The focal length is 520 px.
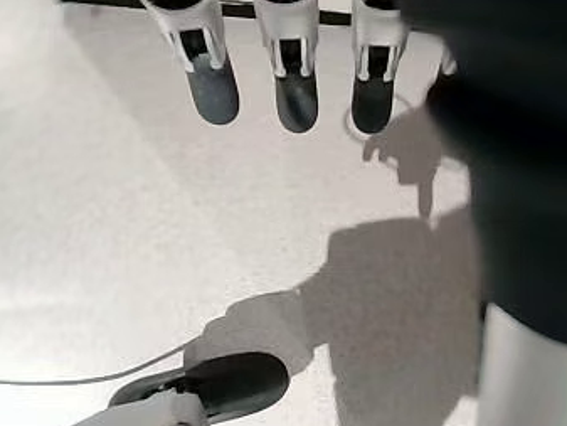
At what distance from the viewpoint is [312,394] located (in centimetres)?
63.2

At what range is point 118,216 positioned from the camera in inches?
25.67

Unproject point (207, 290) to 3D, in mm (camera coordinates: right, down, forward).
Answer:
(-94, 98, 645)

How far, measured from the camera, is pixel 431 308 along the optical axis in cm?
67.7

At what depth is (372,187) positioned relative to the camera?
0.717m

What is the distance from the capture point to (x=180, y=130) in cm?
69.4

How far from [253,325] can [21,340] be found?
0.258m

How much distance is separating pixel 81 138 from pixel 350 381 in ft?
1.480

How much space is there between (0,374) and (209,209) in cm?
29.6

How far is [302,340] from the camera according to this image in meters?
0.647

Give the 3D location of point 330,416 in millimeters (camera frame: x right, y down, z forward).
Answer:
(60, 258, 628)

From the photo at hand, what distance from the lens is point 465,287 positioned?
692 millimetres

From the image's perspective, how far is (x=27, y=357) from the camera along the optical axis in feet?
1.947

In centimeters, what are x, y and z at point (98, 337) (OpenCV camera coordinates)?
(-21.4, 14.6, 61.0)

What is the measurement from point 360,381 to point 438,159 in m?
0.334

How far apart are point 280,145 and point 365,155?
0.122m

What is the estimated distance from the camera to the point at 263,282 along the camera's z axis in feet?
2.162

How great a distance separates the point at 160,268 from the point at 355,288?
0.821 feet
